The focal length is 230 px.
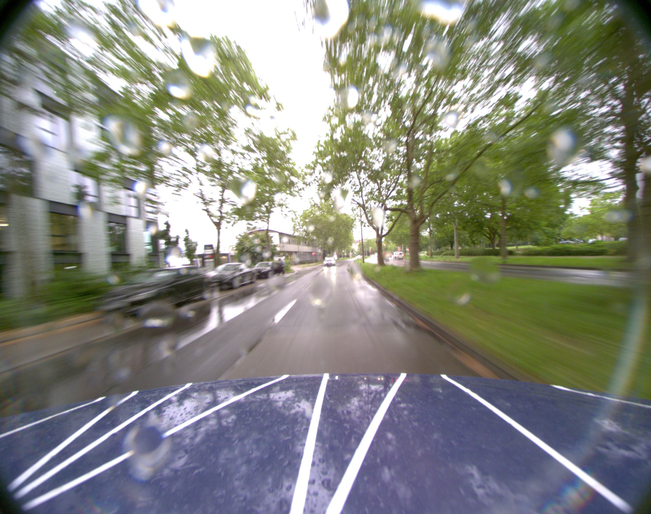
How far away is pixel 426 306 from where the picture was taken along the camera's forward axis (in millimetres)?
7513

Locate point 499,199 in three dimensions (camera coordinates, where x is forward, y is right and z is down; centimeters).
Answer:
(1975, 1489, -516)

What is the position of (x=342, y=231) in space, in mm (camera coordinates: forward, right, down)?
(53814, 3710, -6638)

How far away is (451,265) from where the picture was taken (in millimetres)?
31913

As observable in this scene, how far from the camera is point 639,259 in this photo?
3687 millimetres

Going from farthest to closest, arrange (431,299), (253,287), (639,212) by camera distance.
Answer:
(253,287), (431,299), (639,212)

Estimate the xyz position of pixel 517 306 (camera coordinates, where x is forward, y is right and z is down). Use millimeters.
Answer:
(6676, 5559, 1374)

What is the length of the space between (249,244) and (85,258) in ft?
94.9

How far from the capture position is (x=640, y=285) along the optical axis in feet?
12.1

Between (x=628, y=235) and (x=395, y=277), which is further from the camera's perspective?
(x=395, y=277)

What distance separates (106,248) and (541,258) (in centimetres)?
4527

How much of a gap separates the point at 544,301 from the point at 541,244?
3238 centimetres

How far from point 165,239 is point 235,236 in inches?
1006

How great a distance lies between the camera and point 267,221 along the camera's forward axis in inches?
1004

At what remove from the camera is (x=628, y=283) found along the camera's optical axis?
383cm

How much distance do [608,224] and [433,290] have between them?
51250mm

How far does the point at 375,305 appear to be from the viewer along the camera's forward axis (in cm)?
899

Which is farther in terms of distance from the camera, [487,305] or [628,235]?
[487,305]

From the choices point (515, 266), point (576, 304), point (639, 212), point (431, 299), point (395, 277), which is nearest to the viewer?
point (639, 212)

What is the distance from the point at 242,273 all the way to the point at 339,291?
5847 millimetres

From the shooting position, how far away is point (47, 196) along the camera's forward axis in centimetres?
1525

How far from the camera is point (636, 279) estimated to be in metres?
3.73

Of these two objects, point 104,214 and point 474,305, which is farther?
point 104,214
